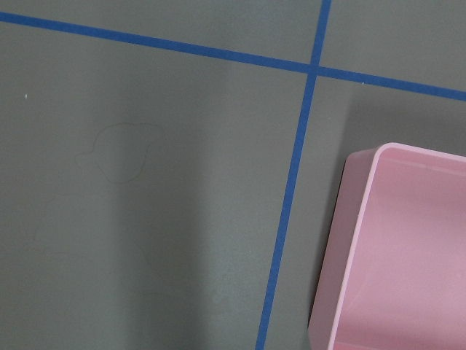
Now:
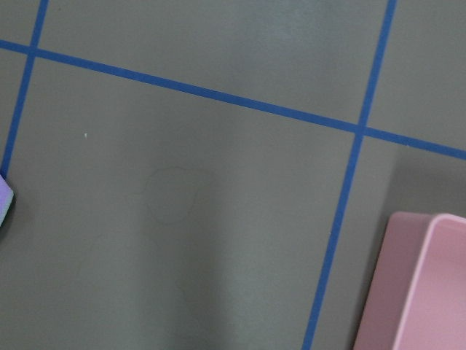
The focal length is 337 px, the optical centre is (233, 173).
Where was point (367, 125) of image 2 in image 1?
[319, 64]
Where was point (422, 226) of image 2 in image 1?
[369, 159]
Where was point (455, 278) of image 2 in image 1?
[416, 216]
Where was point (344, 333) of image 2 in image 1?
[307, 278]
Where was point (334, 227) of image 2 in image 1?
[291, 173]
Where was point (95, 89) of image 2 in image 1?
[31, 45]
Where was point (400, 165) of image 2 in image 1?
[356, 104]
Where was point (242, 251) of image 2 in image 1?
[199, 204]
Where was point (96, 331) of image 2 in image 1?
[59, 295]
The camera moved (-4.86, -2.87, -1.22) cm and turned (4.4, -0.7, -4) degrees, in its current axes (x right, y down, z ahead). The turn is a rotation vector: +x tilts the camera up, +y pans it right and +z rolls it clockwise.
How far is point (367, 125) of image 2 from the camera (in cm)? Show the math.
Same point in image 1: (319, 64)
Lens distortion: small
With the camera's turn undone = (319, 64) rotated by (-4.4, 0.7, 4) degrees = (328, 98)
Shift in x = 328 - 367 = -39 px
Pixels from centre = 328 - 233 = 95 px
Depth = (focal length * move right - pixels from centre * move ahead) / shift = (337 * (-4.86) - 95 * (-1.22)) / (-39) = (-1637.82 - (-115.9)) / (-39) = -1521.92 / (-39) = 39.0 cm
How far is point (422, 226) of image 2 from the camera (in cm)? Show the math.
Same point in image 1: (369, 159)
Lens distortion: small
With the camera's turn undone = (369, 159) rotated by (-4.4, 0.7, 4) degrees = (374, 195)
Shift in x = 374 - 422 = -48 px
Pixels from centre = 374 - 233 = 141 px
Depth = (focal length * move right - pixels from centre * move ahead) / shift = (337 * (-4.86) - 141 * (-1.22)) / (-48) = (-1637.82 - (-172.02)) / (-48) = -1465.8 / (-48) = 30.5 cm
